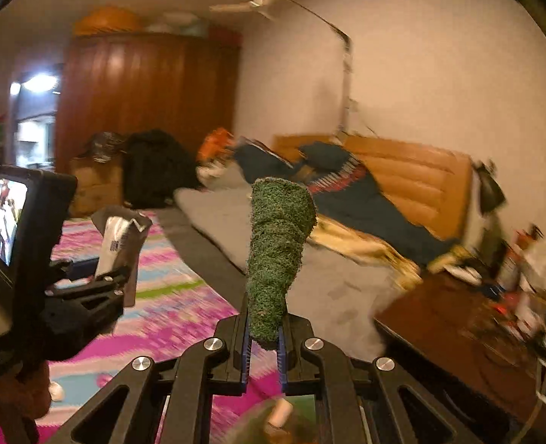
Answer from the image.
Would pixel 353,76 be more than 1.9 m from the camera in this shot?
Nope
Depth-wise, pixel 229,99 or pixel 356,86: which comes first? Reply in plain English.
Looking at pixel 229,99 and pixel 356,86, what sits nearer the lens is pixel 356,86.
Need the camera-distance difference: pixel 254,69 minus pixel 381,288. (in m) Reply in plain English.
With pixel 381,288 set to zero depth, pixel 254,69 sits at 1.56 m.
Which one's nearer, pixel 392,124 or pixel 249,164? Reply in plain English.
Of pixel 392,124 and pixel 249,164, the shallower in depth is pixel 392,124.
